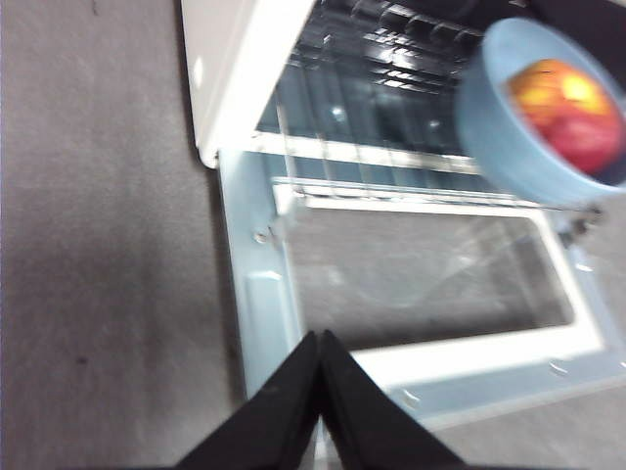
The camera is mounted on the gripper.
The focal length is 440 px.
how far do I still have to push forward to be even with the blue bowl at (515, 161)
about 5.3 in
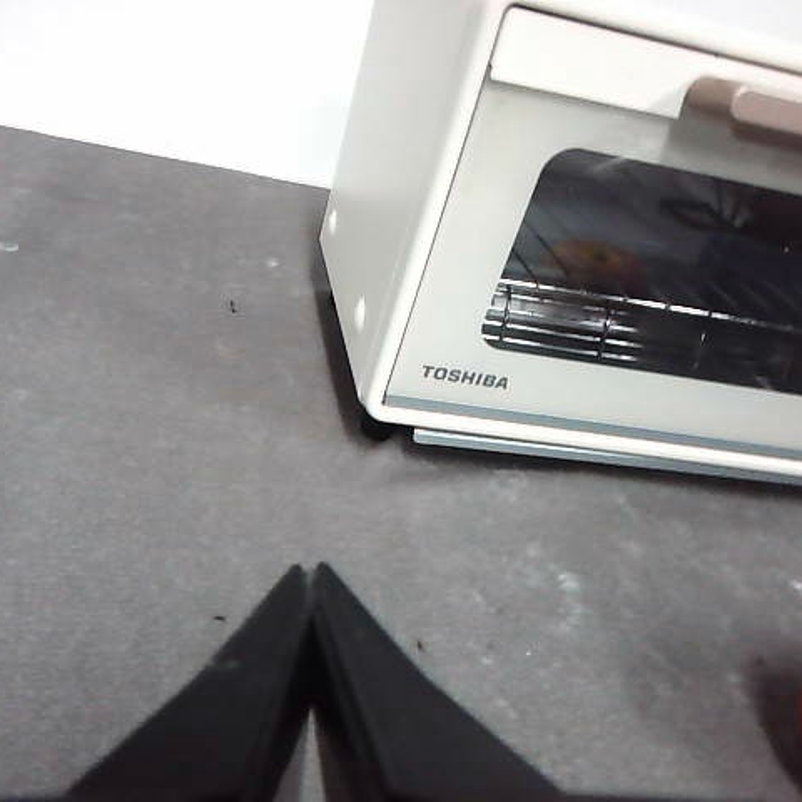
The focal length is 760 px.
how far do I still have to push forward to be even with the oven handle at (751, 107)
about 6.6 in
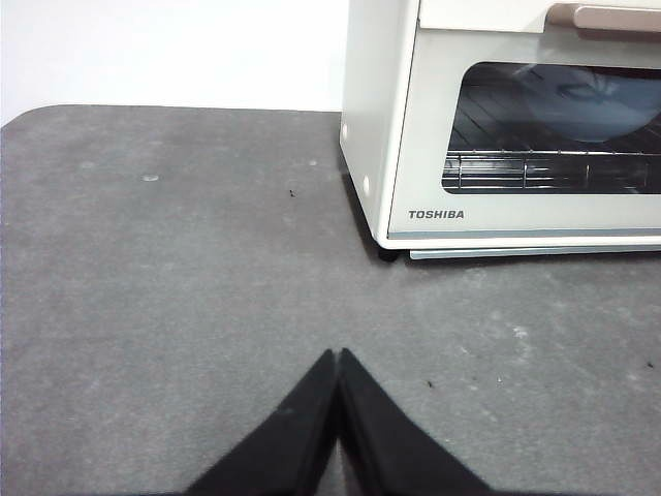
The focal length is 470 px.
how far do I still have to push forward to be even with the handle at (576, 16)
about 6.6 in
